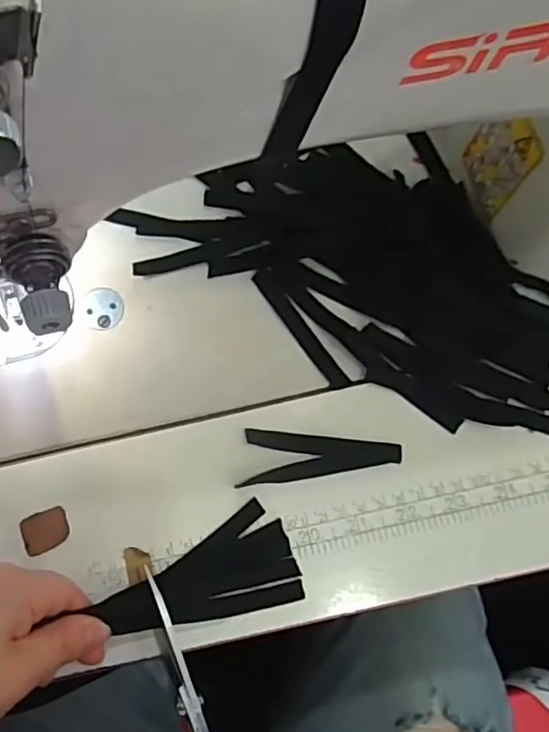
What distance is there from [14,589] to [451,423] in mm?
234

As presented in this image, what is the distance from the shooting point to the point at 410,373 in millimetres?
356

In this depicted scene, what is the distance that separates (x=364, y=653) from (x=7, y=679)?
1.202ft

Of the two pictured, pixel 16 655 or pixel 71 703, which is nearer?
pixel 16 655

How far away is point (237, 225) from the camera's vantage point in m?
0.366

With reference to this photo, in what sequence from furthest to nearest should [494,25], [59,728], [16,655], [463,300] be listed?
[59,728] → [463,300] → [16,655] → [494,25]

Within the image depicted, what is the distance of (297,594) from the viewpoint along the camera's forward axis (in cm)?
30.5

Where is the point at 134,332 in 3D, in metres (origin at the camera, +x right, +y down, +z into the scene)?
(-0.081, -0.014, 0.342)

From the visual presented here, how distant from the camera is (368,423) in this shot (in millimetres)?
341

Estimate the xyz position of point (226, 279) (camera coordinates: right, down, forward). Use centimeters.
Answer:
(-3.2, -4.3, 35.8)

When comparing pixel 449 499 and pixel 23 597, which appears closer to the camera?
pixel 23 597

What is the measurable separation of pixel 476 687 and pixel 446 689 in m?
0.027

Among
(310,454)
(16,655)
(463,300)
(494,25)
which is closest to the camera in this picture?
(494,25)

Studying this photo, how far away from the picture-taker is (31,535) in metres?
0.296

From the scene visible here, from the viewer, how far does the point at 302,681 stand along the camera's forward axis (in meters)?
0.531

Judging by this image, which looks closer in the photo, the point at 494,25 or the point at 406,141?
the point at 494,25

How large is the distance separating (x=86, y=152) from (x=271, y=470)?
0.638 feet

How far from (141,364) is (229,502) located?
89mm

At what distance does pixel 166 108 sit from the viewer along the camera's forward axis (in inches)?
6.67

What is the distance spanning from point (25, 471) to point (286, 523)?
0.457 feet

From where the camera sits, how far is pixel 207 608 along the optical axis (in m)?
0.292

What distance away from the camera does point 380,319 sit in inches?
14.24

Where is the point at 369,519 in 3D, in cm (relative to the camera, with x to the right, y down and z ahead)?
(4.4, 8.3, 32.6)
